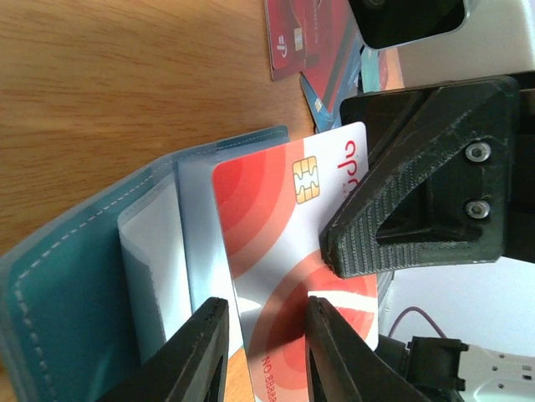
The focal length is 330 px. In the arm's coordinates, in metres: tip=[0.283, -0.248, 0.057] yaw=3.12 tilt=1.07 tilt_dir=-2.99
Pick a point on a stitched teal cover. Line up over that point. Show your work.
Stitched teal cover: pixel (69, 343)
Going straight down, the gripper lands at: (267, 314)
Error right in the picture: about -0.034 m
Error up in the picture: about -0.003 m
Picture right, in the arm's axes = (cos(yaw), sin(yaw)) = (cos(3.12), sin(3.12)) = (-1.000, 0.022)
Picture up, in the arm's axes = (-sin(yaw), cos(yaw)) = (-0.022, -1.000)
Move = error right * picture right + error up * picture up = -0.034 * (-1.000, 0.022) + (-0.003) * (-0.022, -1.000) = (0.034, 0.002) m
Goal = tip + move = (0.283, -0.248) + (0.034, 0.002) = (0.317, -0.246) m
Length of the move = sqrt(0.034^2 + 0.002^2) = 0.034 m
Lined up to begin with (within 0.02 m)? 0.034 >= 0.02, so no
